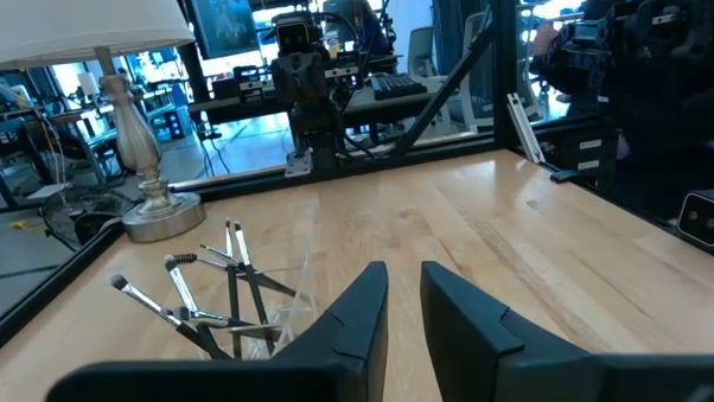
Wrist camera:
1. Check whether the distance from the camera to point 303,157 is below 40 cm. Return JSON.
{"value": false}
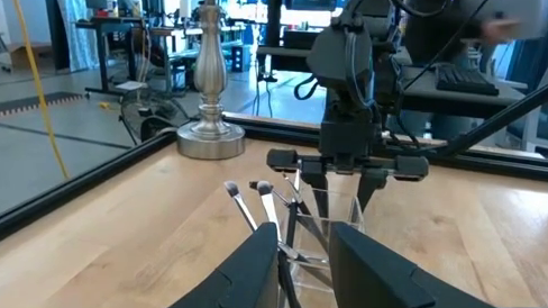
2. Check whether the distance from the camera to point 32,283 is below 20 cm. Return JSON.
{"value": false}
